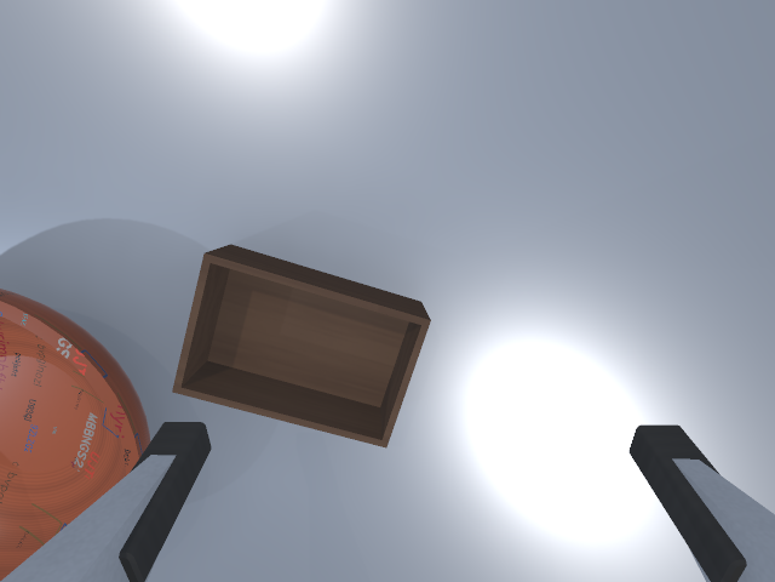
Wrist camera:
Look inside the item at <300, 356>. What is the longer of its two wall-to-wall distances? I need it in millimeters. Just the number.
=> 61
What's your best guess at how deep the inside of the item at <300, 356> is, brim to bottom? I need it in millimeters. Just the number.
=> 21
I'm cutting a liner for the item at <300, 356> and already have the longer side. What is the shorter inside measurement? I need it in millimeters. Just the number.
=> 38
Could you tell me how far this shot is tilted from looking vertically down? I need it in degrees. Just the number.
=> 12
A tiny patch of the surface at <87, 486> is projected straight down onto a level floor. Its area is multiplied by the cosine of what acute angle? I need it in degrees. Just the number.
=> 29
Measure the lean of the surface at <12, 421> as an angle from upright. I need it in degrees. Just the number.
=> 90
